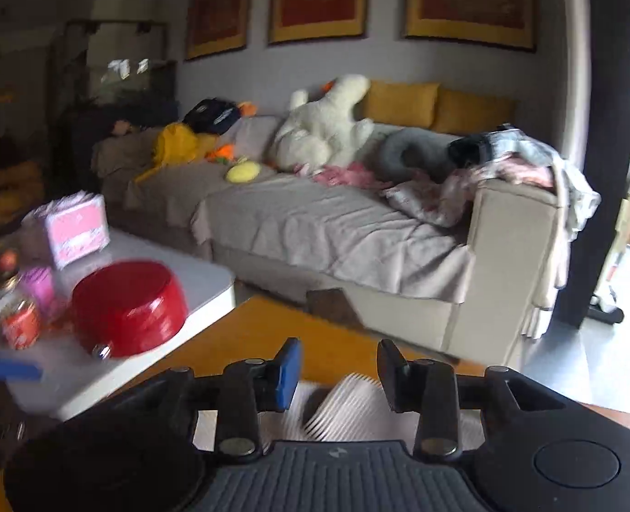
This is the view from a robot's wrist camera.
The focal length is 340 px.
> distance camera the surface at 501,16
About 116.9 centimeters
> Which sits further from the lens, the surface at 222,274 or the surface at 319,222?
The surface at 319,222
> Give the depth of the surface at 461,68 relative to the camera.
About 139.5 centimeters
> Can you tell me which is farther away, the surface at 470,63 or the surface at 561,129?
The surface at 470,63
